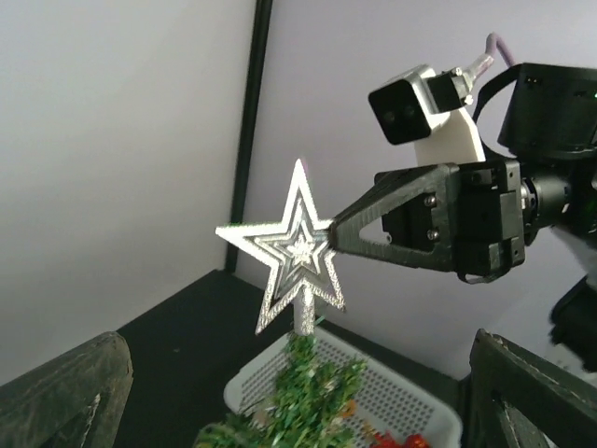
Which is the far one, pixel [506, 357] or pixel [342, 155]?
pixel [342, 155]
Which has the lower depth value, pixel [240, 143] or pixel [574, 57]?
pixel [574, 57]
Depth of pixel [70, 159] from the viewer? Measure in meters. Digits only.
0.578
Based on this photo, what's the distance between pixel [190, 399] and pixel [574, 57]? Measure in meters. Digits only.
0.930
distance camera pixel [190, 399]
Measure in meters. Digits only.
0.690
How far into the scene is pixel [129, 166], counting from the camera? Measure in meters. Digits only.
0.684
